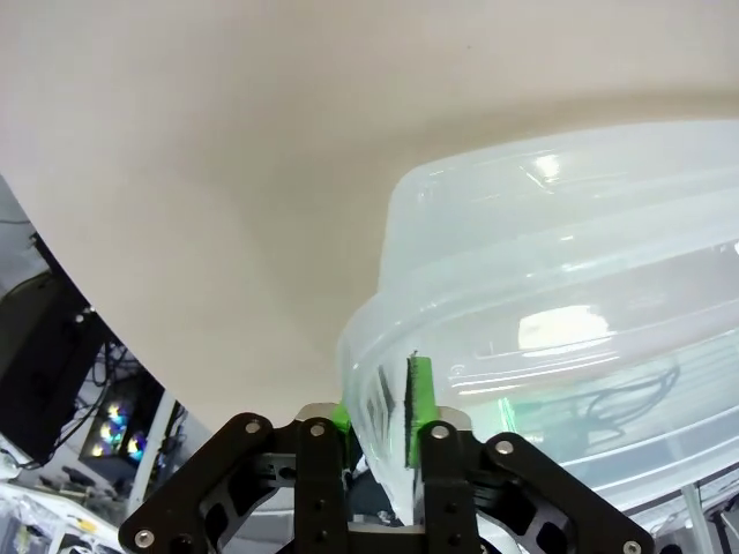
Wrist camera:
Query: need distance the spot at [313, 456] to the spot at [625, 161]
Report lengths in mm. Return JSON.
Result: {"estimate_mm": 180}
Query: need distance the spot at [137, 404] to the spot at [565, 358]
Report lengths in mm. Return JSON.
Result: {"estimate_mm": 1906}
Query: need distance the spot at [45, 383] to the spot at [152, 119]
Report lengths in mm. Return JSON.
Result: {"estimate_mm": 1208}
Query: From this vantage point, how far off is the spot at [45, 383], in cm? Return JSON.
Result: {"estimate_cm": 93.7}
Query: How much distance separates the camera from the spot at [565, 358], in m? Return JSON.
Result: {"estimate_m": 0.252}
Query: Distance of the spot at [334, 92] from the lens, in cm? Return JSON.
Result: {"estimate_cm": 15.5}
